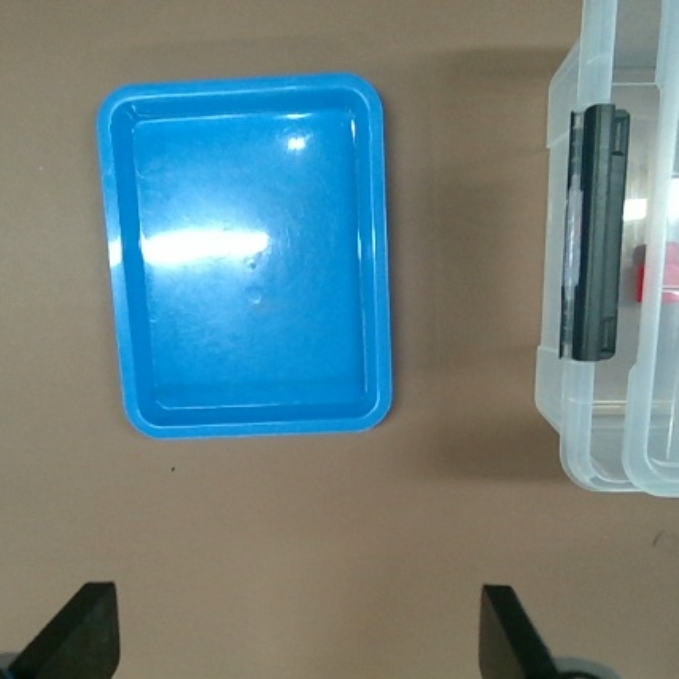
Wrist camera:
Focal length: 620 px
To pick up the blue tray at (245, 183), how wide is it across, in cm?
26.3
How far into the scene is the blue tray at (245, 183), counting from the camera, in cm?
59.8
